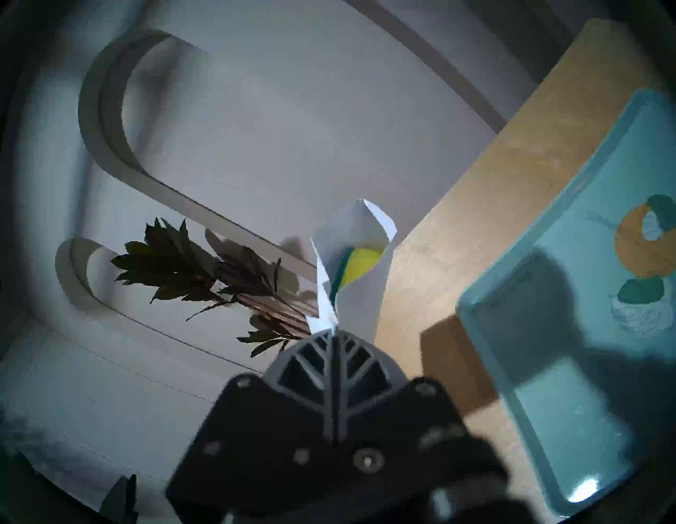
<question>Camera distance of the surface at (368, 385) in feet? Leave out the unit.</question>
<answer>0.3</answer>
<question>how far away is the surface at (211, 137) from the camera in this shot
[feet] Leave out the unit.</question>
<answer>4.4</answer>
<question>How distant is the surface at (443, 56) from the surface at (211, 137) in feet? Leave out the unit.</question>
<answer>4.3</answer>
<question>Depth to the surface at (144, 203), please. [feet] Leave out the unit.</question>
<answer>4.3</answer>
<question>What's the distance from my viewpoint to the surface at (536, 66) in feet? Leave out the unit.</question>
<answer>3.8</answer>
